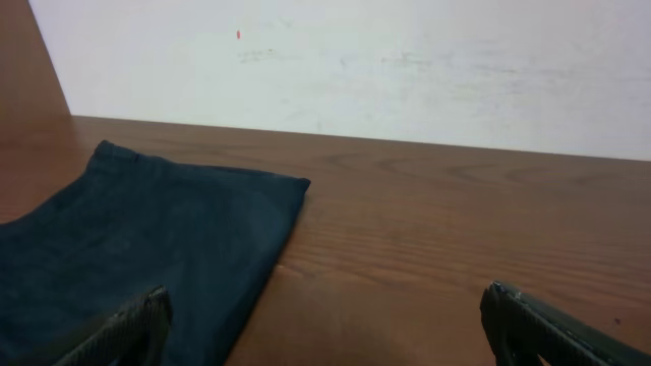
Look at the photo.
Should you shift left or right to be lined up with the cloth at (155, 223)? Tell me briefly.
Relative to the gripper, the cloth at (155, 223) is on the left.
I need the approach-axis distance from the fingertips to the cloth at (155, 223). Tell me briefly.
Looking down the gripper's axis, the fingertips are behind the cloth at (155, 223) by 20.5 cm.
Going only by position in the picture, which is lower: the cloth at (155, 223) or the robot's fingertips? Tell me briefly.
The robot's fingertips are lower in the picture.
